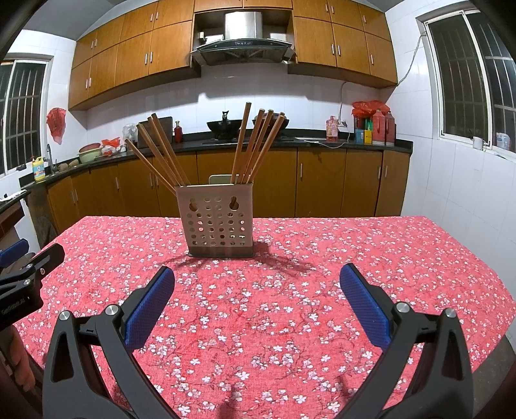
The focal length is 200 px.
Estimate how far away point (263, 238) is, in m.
0.431
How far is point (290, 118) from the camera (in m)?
1.844
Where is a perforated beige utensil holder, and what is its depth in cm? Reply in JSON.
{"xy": [215, 213], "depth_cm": 33.0}
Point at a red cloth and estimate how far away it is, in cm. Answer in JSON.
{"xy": [264, 336], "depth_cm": 20.7}
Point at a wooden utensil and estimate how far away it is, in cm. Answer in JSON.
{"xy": [278, 121], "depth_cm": 25.3}
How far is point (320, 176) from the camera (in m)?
1.502
